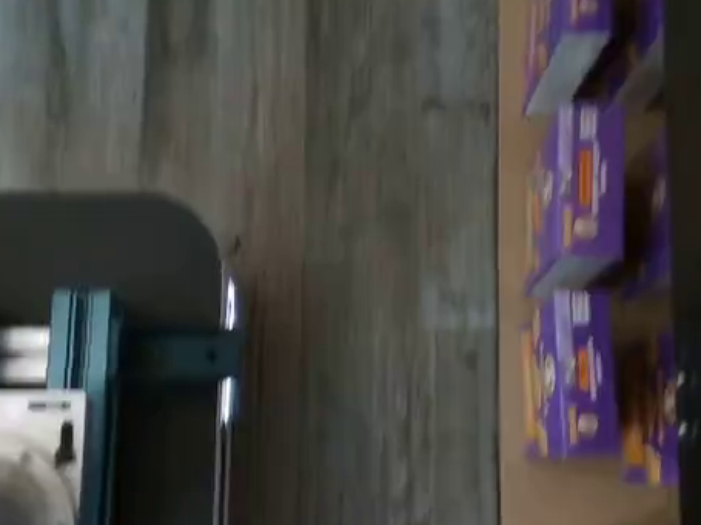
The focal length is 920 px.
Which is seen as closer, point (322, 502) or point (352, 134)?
point (322, 502)

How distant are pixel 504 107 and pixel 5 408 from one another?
64.0cm

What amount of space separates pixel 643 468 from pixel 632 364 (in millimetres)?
103

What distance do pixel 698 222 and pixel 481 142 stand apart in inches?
29.06

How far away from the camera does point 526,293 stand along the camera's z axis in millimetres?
992

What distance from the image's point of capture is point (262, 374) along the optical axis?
1.06 metres

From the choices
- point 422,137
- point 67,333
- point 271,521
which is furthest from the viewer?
point 422,137

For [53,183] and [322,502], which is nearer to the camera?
[322,502]

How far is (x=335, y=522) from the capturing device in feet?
3.35

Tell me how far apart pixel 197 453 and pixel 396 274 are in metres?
0.42

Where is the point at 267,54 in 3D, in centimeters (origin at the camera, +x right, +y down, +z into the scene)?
(-10.2, -25.5, 114.9)

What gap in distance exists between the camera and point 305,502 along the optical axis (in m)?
1.03

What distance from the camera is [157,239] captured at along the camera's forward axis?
755 millimetres

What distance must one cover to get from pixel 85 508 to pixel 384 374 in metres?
0.47

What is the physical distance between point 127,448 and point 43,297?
0.456 ft

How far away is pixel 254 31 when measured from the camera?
3.793ft

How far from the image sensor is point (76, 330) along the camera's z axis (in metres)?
0.69

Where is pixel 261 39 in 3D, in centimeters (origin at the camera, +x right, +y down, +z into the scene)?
(-11.0, -27.5, 115.4)

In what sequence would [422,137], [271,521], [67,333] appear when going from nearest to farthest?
[67,333] → [271,521] → [422,137]

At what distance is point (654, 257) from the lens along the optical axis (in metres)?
0.86

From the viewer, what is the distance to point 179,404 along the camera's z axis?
2.401 feet

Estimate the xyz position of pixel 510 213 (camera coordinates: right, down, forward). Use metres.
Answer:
(0.177, -0.054, 1.027)
